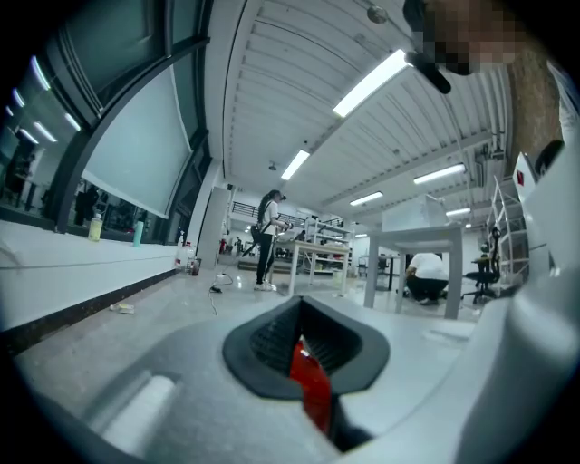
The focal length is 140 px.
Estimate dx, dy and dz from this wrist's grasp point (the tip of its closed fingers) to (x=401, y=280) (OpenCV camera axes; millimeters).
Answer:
(1053, 448, 1035)

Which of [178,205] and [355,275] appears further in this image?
[355,275]

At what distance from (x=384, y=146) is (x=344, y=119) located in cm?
107.1

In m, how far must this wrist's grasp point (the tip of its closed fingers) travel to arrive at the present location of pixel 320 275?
4.414

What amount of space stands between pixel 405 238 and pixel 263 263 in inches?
67.41

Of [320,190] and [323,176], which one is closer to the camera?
[323,176]

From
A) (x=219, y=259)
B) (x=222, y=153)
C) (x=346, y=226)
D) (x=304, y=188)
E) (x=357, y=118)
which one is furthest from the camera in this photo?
(x=346, y=226)

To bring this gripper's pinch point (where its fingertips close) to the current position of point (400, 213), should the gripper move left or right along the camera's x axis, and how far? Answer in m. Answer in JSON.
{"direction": "right", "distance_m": 0.758}

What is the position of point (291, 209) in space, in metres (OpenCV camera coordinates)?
(-0.219, -0.942, 5.901)

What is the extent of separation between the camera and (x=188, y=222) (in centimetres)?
237.9

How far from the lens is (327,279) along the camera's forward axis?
350.7 centimetres

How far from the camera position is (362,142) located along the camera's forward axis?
7.279ft

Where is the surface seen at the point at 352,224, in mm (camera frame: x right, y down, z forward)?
(2191, -272, 5066)

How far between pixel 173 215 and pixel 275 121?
2.274 m

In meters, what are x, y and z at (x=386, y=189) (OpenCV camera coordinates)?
(2.688, -1.241, 3.562)

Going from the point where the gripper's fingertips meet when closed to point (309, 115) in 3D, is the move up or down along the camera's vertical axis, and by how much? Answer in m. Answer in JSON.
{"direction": "up", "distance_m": 1.976}

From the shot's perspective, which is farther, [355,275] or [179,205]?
[355,275]

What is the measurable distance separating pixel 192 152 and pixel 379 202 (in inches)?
209.40

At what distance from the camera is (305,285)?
2.540 meters

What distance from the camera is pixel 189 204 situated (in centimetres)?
240.3

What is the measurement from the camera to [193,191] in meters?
2.460

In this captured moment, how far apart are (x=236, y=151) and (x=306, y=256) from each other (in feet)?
11.725

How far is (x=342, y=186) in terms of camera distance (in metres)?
3.876

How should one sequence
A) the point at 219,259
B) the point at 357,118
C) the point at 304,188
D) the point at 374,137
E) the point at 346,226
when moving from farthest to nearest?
the point at 346,226 > the point at 304,188 > the point at 219,259 > the point at 374,137 > the point at 357,118

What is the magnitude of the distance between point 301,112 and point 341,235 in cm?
394.8

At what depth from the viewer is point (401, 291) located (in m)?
1.117

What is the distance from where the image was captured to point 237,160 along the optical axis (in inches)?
126.06
